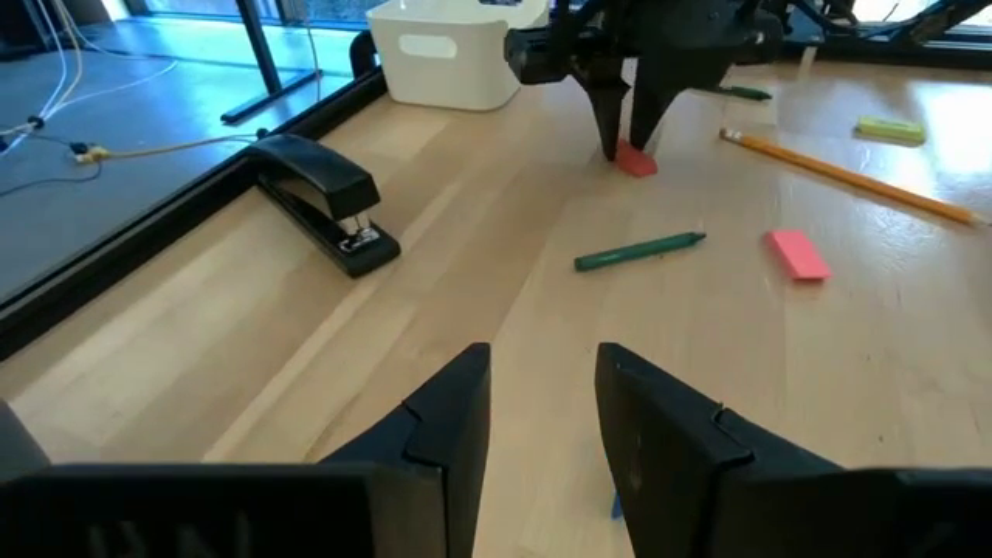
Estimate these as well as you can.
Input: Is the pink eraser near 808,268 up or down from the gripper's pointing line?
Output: Down
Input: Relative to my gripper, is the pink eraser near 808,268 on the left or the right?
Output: Right
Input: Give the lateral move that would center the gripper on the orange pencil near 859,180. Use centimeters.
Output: 24.7 centimeters right
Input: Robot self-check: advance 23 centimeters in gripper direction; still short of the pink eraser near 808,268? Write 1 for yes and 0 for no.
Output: 0
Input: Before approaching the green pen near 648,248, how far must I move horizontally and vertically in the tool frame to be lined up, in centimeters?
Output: 8.0 centimeters right / 2.9 centimeters down
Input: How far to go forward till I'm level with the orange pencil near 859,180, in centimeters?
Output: 26.7 centimeters
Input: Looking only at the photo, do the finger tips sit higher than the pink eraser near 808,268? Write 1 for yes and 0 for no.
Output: 0
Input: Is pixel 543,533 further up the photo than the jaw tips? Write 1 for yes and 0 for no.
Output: 0
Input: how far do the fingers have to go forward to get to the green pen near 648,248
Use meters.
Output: 0.200 meters
